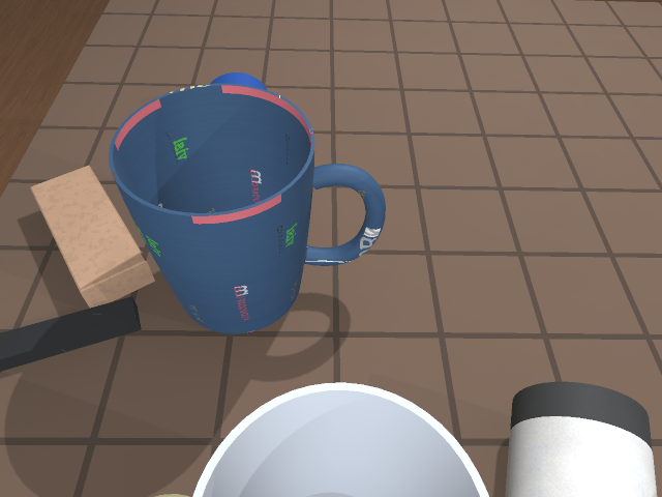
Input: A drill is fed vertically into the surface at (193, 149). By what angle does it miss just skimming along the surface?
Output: approx. 4 deg
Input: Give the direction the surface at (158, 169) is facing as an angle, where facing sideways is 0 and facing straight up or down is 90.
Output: approx. 4 deg
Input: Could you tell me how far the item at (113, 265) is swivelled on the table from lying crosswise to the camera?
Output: approx. 55 deg
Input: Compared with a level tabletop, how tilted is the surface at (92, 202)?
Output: approx. 0 deg
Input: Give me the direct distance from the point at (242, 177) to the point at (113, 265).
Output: approx. 8.3 centimetres
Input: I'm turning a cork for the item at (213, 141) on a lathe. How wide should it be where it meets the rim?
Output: approx. 8.2 centimetres
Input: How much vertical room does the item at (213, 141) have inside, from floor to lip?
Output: approx. 9.8 centimetres
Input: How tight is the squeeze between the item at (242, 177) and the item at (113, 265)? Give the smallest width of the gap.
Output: approx. 1.1 centimetres
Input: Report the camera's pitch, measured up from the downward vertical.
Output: approx. 39 deg
